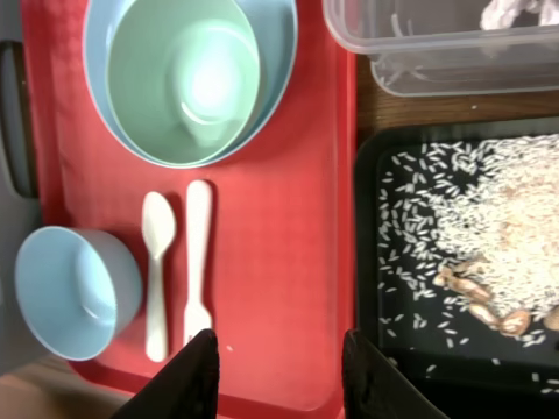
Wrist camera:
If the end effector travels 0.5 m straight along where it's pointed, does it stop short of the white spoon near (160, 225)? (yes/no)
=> No.
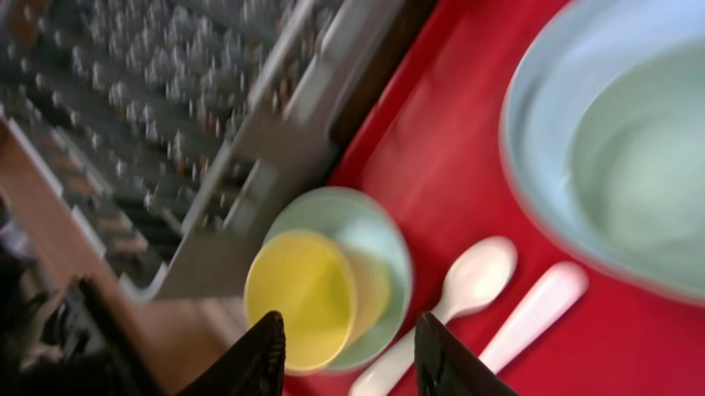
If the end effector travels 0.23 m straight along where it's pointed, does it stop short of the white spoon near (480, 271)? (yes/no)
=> No.
